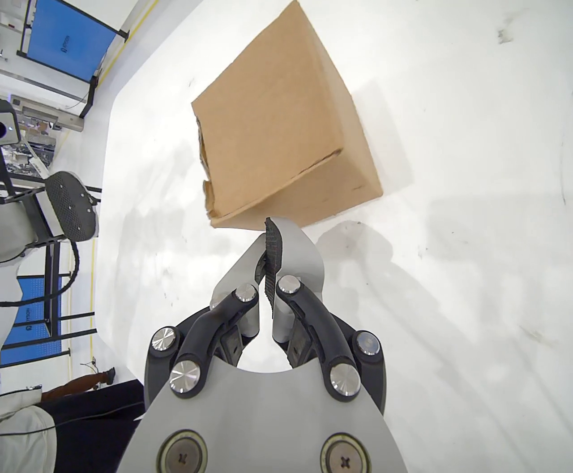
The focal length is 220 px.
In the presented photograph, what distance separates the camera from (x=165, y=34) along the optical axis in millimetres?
1826

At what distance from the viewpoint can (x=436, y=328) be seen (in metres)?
0.124

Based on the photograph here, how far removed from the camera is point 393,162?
14.2cm

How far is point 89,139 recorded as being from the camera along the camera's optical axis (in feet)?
9.573

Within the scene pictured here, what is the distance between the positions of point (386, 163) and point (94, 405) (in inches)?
45.20

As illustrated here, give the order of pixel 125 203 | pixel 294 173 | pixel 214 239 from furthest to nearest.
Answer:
1. pixel 125 203
2. pixel 214 239
3. pixel 294 173

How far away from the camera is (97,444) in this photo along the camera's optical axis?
1.903ft

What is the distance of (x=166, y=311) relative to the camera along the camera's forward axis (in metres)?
0.303

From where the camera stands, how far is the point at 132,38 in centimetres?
236.1

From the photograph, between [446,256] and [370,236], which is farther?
[370,236]

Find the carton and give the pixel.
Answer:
(277, 134)

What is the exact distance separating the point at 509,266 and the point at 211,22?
408 millimetres

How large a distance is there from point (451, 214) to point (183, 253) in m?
0.290

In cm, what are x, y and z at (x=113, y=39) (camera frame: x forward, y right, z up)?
(251.8, -215.3, 245.9)

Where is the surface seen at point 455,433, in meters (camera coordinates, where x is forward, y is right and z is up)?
(0.111, 0.103, -0.120)

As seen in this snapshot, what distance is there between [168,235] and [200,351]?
294 mm

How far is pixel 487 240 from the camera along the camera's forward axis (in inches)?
4.39
